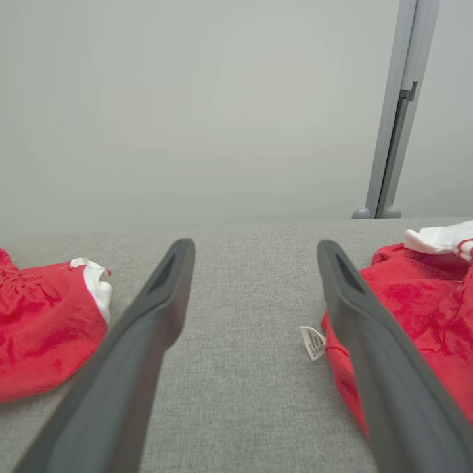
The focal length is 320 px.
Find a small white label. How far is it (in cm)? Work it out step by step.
Position in the image: (312, 341)
Endpoints: (308, 326), (321, 356)
Span in pixels = √((321 - 308)² + (356 - 326)²) = 33 px
Physical span ≈ 2.3 cm
Depth = focal length · physical span / span in pixels = 320 · 2.3 / 33 = 22.3 cm
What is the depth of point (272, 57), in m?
0.57
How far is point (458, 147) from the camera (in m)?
0.67
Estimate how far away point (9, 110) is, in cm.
59.2
